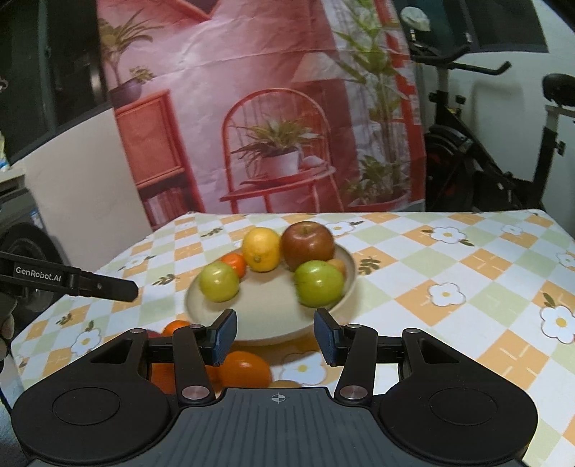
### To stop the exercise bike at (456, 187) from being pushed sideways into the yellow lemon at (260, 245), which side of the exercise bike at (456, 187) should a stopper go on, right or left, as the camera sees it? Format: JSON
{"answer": "left"}

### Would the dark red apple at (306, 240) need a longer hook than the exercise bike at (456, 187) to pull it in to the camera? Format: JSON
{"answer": "no"}

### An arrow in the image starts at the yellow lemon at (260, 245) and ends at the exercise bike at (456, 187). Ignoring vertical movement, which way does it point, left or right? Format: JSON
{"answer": "right"}

